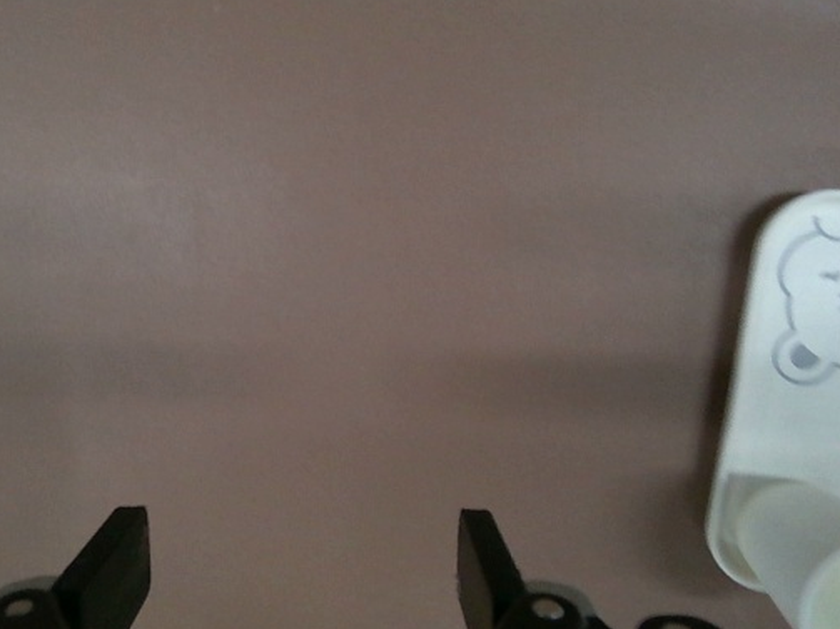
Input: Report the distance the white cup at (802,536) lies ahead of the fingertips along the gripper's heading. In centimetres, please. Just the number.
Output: 13.5
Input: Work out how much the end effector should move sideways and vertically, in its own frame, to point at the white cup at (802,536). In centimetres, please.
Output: right: 22.7, down: 5.7
